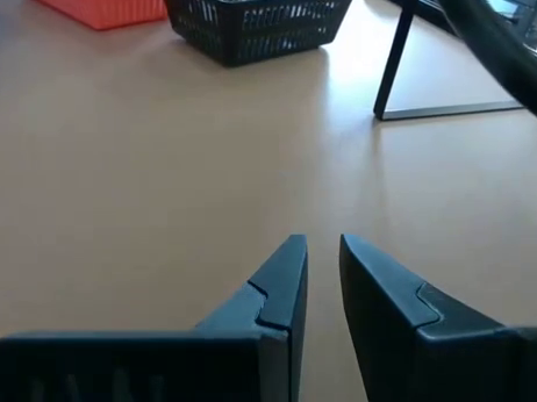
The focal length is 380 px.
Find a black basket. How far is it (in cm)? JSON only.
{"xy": [246, 22], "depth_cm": 28.6}
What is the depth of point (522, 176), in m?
0.245
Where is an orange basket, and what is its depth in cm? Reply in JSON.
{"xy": [109, 6], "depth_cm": 31.8}
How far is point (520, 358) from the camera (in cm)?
3.8
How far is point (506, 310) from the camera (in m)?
0.161
